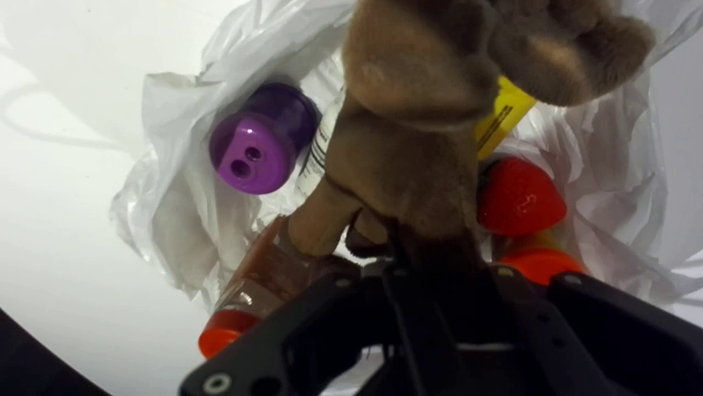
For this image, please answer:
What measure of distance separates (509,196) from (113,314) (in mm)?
429

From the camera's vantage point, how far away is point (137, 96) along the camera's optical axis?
270mm

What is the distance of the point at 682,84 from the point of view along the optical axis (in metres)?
0.20

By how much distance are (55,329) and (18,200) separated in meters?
0.21

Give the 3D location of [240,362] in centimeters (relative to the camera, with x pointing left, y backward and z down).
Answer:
(2.5, -8.8, 3.6)

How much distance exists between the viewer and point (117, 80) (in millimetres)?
266

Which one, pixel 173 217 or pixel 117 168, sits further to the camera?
pixel 117 168

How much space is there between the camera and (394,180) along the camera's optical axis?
0.13 metres

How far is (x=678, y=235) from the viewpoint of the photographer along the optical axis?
248mm

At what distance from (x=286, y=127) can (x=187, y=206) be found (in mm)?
93

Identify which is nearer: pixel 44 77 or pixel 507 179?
pixel 507 179

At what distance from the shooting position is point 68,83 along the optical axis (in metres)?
0.28

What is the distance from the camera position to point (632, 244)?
213 mm

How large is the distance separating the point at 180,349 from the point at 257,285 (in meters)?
0.28

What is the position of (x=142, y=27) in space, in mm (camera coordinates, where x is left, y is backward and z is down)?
(126, -241, -103)

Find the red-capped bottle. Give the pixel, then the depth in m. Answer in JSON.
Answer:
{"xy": [263, 282], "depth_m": 0.246}

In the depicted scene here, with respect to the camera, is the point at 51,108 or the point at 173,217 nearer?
the point at 173,217

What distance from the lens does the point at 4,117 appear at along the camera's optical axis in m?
0.30
